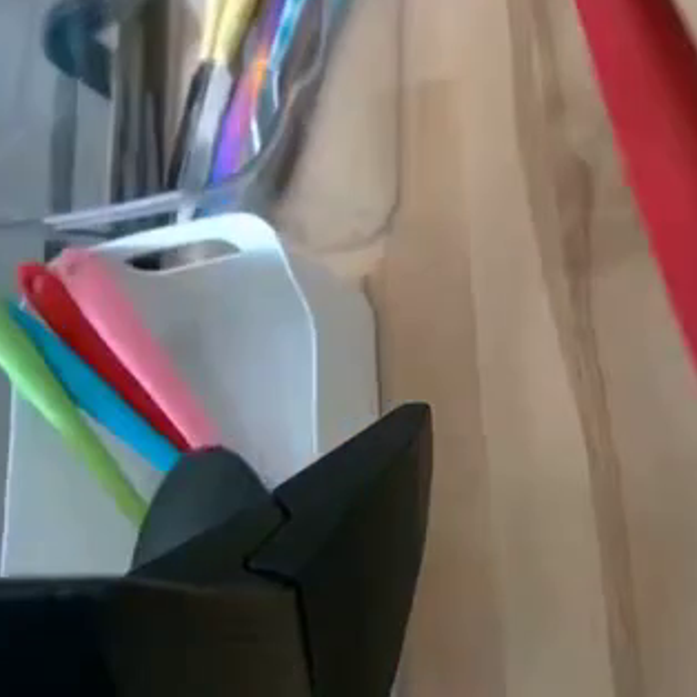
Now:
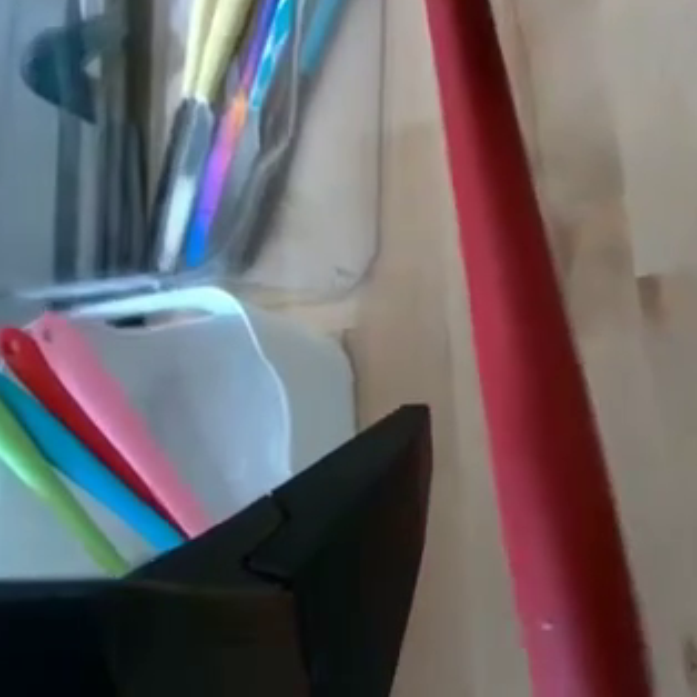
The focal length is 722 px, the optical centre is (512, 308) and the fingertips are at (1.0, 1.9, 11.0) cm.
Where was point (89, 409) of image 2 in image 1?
[114, 345]
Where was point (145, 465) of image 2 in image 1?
[171, 402]
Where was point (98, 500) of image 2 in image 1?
[120, 438]
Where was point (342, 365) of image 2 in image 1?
[367, 315]
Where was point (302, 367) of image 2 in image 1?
[331, 307]
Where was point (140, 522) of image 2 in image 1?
[164, 458]
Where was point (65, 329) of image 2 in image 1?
[89, 264]
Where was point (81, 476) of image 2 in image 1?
[103, 414]
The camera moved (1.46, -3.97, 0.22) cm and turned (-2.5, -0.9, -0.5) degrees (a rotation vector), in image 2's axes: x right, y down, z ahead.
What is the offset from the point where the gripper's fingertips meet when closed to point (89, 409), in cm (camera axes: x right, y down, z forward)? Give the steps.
Match in image 1: (114, 345)
Lens distortion: small
Corrected for the turn = (114, 345) rotated by (2.5, 0.9, 0.5) degrees = (129, 310)
Parallax in y = 310 - 409 = -99 px
Pixels from centre = 310 - 308 = 2 px
Depth = (focal length · move down - pixels from centre · move ahead) / parallax = (722 · (-3.97) - 2 · 0.22) / (-99) = (-2866.34 - 0.44) / (-99) = -2866.78 / (-99) = 29.0 cm
Right of the camera ≈ -17.2 cm
Down from the camera ≈ 4.1 cm
From the fingertips = (right, down, depth) - fingertips = (-17.2, 4.1, 29.0) - (1.0, 1.9, 11.0) = (-18.2, 2.2, 18.0) cm
Between the fingers? no
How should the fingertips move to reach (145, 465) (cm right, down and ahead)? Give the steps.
Match in image 1: (171, 402)
Lens distortion: small
Corrected for the turn = (171, 402) rotated by (2.5, 0.9, 0.5) degrees = (186, 367)
Parallax in y = 367 - 465 = -98 px
Pixels from centre = 367 - 308 = 59 px
Depth = (focal length · move down - pixels from centre · move ahead) / parallax = (722 · (-3.97) - 59 · 0.22) / (-98) = (-2866.34 - 12.98) / (-98) = -2879.32 / (-98) = 29.4 cm
Right of the camera ≈ -15.1 cm
Down from the camera ≈ 6.4 cm
From the fingertips = (right, down, depth) - fingertips = (-15.1, 6.4, 29.4) - (1.0, 1.9, 11.0) = (-16.1, 4.5, 18.4) cm
Between the fingers? no
